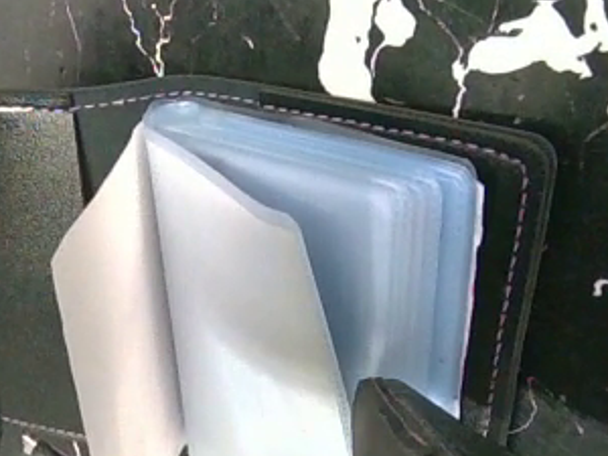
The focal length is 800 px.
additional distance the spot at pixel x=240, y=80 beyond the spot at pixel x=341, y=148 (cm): 2
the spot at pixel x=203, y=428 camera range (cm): 18
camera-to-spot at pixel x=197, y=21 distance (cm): 16
